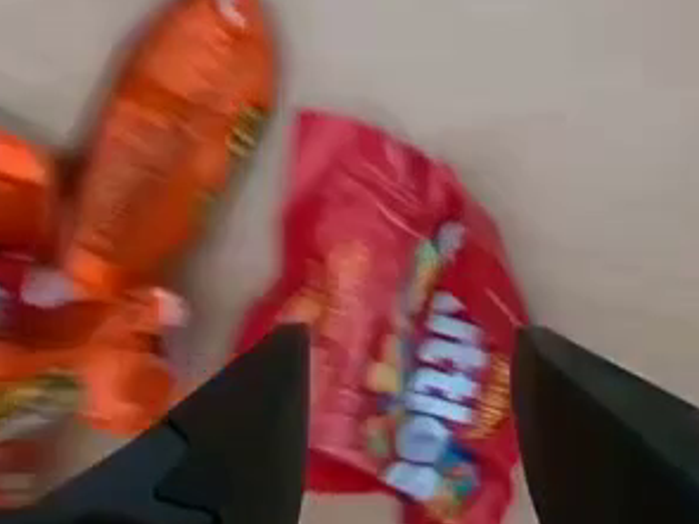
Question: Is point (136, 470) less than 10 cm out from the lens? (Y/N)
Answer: Y.

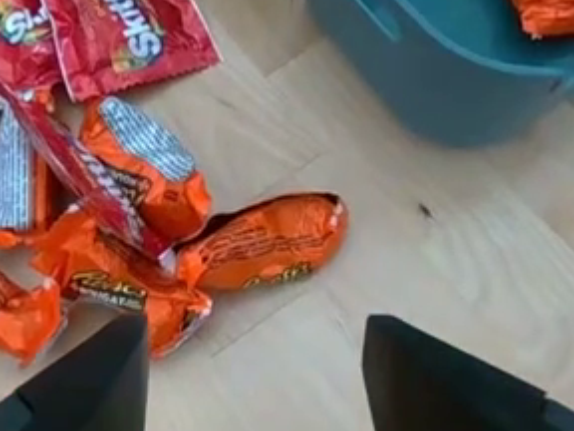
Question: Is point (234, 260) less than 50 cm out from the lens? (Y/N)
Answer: Y.

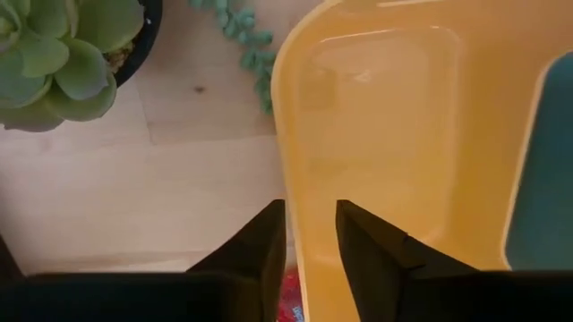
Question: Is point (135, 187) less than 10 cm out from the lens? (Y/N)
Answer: N.

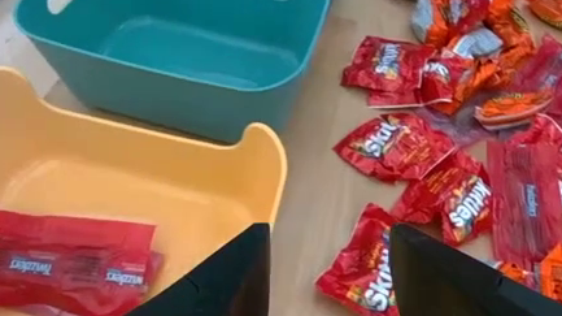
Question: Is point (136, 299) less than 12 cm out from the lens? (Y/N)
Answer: N.

